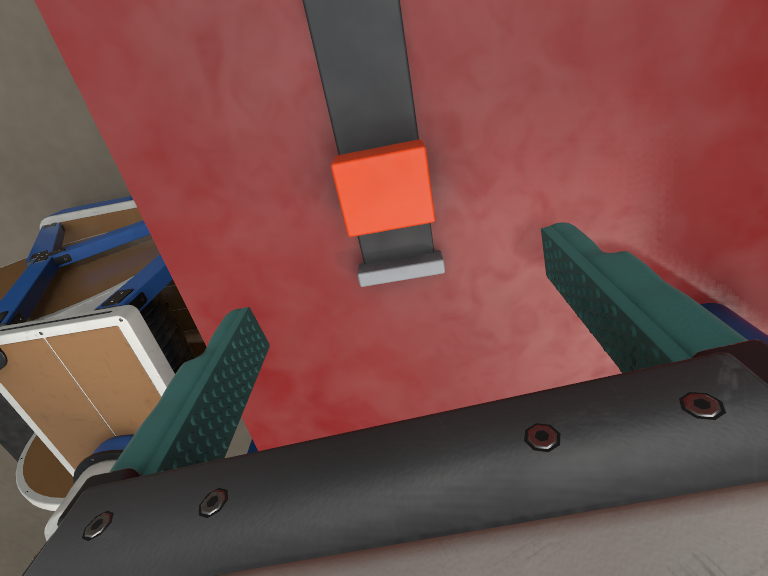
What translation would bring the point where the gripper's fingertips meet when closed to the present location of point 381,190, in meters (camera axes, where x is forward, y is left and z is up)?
(0.095, 0.006, 0.061)

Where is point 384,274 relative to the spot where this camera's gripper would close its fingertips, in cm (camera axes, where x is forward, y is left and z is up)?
(14.6, 0.4, 1.1)

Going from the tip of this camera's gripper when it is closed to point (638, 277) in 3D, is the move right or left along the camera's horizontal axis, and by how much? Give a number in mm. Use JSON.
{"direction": "right", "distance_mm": 59}

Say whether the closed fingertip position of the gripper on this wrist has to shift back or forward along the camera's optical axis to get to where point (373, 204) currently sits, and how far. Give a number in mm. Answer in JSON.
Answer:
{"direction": "forward", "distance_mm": 99}

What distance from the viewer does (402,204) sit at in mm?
252

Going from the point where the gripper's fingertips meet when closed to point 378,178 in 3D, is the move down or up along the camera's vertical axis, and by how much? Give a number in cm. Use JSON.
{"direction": "up", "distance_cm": 6.8}

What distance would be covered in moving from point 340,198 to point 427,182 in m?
0.055

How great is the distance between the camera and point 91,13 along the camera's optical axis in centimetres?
23.6

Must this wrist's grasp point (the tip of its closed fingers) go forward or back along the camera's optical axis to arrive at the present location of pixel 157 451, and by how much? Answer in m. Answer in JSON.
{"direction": "back", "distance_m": 0.055}

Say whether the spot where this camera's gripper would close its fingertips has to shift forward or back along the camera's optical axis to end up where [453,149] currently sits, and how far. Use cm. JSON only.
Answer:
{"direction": "forward", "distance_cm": 12.0}

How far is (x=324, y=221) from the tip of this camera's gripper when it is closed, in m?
0.160

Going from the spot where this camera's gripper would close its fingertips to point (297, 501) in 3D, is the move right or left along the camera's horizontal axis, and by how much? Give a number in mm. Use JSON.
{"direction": "left", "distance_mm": 17}

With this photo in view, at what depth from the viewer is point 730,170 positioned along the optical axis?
280mm

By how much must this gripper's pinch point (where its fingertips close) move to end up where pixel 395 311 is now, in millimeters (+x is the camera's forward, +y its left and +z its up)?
(182, -5, -18)

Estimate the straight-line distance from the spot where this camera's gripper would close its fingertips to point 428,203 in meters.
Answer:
0.115

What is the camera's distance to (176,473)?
7.0cm

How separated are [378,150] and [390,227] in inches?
1.89

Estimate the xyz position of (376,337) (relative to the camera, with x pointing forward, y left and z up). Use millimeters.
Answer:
(348, 6, -43)

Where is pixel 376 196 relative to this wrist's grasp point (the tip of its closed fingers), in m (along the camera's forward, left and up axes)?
(0.097, 0.009, 0.058)

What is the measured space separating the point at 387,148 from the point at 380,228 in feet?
0.163
